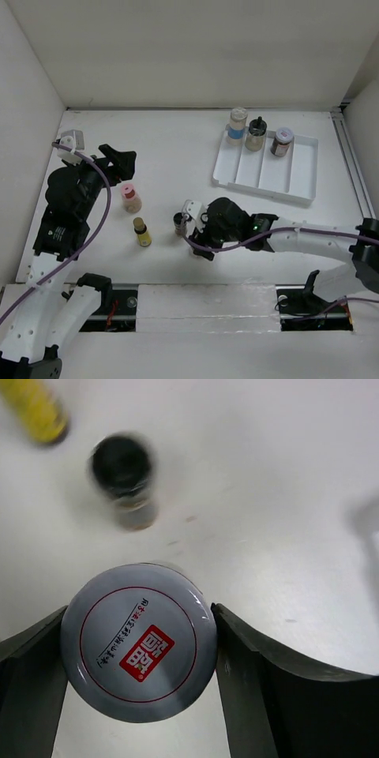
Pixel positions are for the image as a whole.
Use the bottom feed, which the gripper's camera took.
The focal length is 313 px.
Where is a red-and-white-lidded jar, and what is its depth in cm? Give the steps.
Location: (137, 643)
Edges: (138, 565), (138, 722)
Span in pixels = 722 − 565 = 157 px
True span ≈ 5.6 cm
Distance = focal length × true span ÷ span in pixels = 313 × 5.6 ÷ 157 = 11.2 cm
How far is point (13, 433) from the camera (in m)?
0.308
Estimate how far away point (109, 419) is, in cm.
30.9
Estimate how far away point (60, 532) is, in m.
0.297
